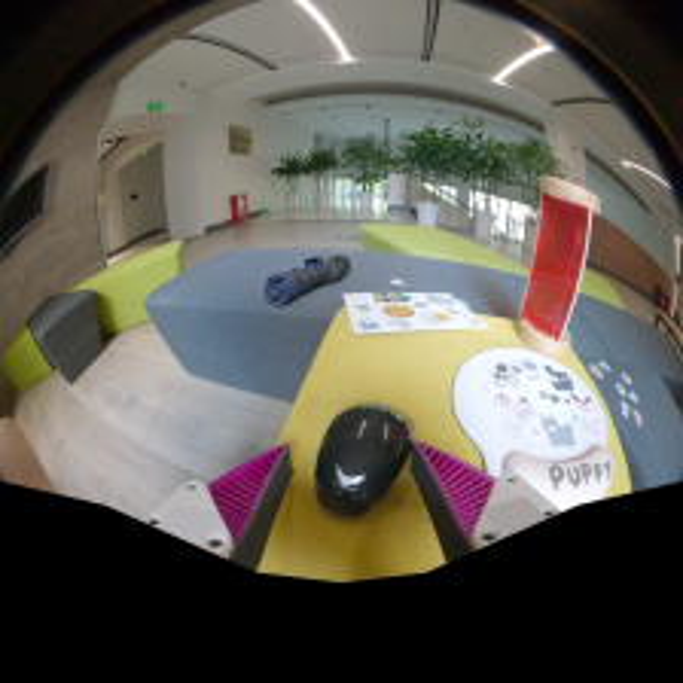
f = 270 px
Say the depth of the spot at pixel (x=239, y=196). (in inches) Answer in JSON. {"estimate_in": 176.6}
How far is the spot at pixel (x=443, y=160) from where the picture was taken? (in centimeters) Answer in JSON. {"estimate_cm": 292.9}
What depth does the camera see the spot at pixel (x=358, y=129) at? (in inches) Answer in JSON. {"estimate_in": 197.8}
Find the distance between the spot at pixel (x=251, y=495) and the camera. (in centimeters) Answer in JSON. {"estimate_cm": 9.6}
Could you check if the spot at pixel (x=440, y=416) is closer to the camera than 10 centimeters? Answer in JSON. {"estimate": false}
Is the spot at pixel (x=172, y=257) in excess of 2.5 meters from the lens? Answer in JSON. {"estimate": false}
